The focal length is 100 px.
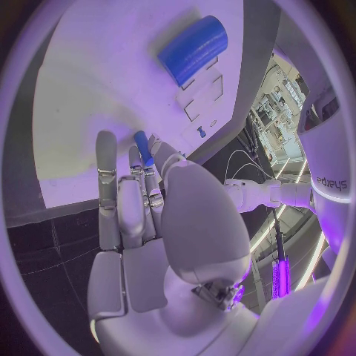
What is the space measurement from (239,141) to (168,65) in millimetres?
781

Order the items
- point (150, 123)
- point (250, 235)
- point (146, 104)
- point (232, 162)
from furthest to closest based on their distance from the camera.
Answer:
point (250, 235) > point (232, 162) > point (150, 123) > point (146, 104)

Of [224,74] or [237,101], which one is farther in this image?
[237,101]

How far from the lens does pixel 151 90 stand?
3.87 inches

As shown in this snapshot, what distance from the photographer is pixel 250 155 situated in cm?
62.1

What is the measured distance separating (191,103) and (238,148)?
28.00 inches

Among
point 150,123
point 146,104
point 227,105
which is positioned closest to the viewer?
point 146,104

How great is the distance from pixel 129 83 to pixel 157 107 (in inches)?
2.00

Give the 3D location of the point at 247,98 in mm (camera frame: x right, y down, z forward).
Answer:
(231, -203, 230)

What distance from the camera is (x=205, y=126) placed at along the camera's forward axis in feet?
0.773

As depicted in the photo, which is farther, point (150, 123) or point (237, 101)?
point (237, 101)

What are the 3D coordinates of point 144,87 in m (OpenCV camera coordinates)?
(-0.033, -0.079, 0.090)

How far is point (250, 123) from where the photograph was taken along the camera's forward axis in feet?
1.823

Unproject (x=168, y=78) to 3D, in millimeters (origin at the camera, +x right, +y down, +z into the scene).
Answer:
(-7, -92, 95)

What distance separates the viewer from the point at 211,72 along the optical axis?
95 mm

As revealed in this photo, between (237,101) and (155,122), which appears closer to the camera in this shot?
(155,122)

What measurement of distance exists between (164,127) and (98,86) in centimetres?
11.7

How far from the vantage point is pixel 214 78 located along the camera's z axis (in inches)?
4.06

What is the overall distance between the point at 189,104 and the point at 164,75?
0.047 meters

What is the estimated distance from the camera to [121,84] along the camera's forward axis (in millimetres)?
73

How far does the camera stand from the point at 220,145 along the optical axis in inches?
22.40

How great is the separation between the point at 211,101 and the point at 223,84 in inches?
1.93

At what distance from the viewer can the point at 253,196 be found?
332mm
